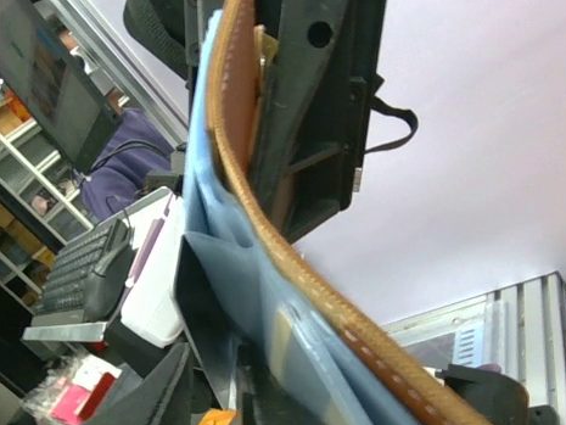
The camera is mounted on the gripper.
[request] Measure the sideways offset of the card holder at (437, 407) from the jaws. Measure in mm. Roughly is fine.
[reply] 35 millimeters to the right
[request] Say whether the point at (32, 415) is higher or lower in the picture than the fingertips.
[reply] lower
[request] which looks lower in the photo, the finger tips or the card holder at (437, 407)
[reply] the card holder at (437, 407)
